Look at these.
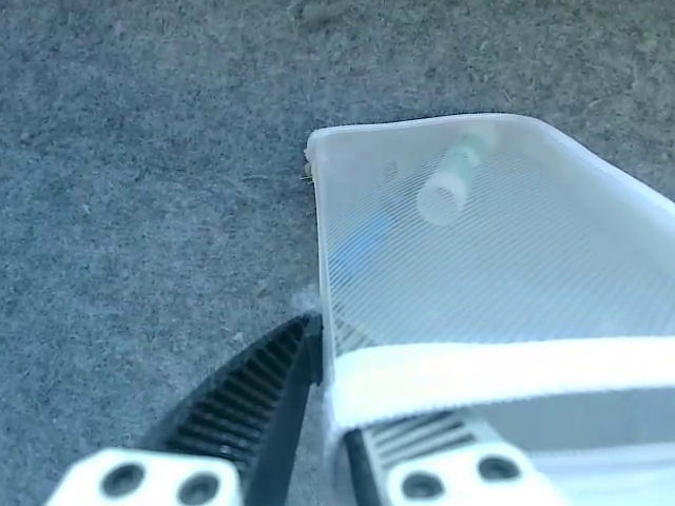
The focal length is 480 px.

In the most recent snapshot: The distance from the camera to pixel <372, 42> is 335 mm.
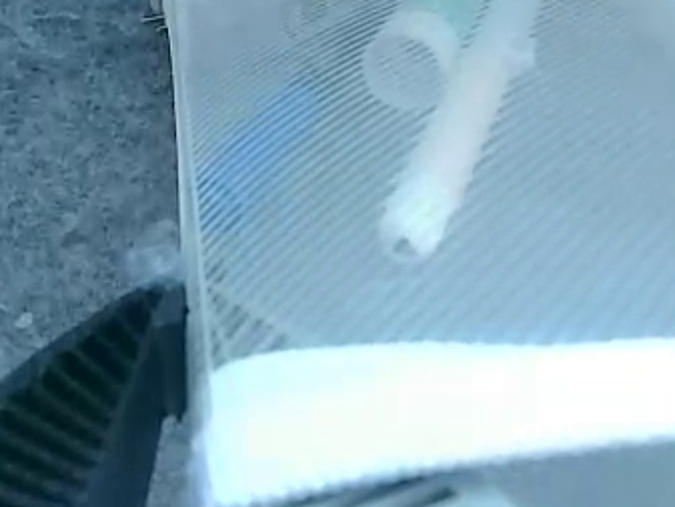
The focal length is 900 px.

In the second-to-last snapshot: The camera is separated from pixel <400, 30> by 326 mm.
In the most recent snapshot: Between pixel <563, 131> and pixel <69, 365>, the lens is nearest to pixel <69, 365>.
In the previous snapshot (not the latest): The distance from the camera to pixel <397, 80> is 338 mm.
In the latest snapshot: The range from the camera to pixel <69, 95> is 333 mm.
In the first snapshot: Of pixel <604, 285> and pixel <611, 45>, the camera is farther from pixel <611, 45>.
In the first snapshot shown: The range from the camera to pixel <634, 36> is 316 mm.
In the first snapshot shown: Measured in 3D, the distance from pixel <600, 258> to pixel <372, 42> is 206 mm.
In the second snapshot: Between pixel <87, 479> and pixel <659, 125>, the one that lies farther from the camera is pixel <659, 125>.
